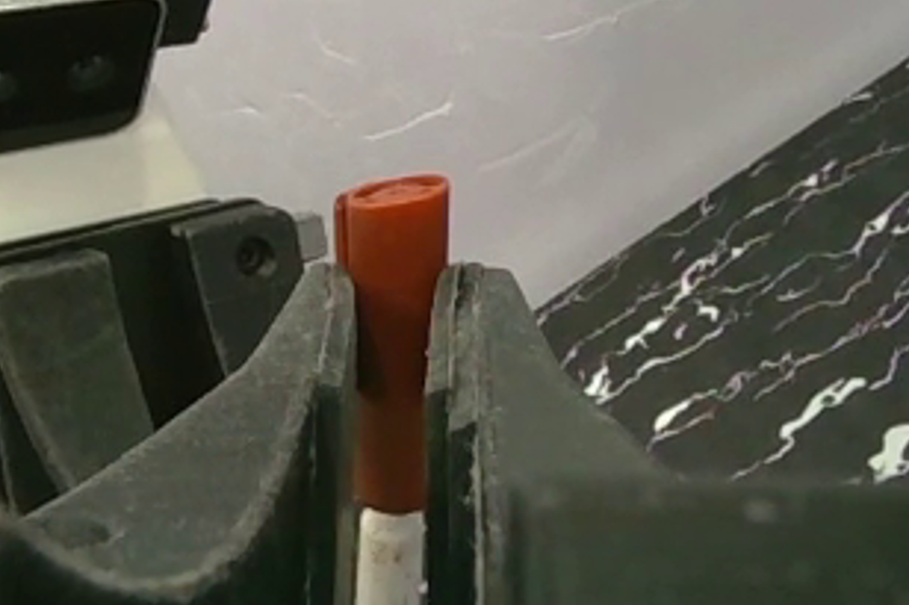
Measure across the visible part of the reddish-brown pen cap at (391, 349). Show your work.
Real size ≈ 3.6 cm
Endpoints: (391, 181), (391, 512)
Apparent size = 512 - 181 = 331 px
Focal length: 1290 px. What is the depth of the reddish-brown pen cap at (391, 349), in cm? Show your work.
Distance = focal length · real size / apparent size = 1290 · 3.6 / 331 = 14.0 cm
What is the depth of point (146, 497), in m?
0.08
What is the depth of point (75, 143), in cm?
24.7
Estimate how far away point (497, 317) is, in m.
0.12
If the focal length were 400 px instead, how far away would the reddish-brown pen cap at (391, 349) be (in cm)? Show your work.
Distance = focal length · real size / apparent size = 400 · 3.6 / 331 = 4.4 cm
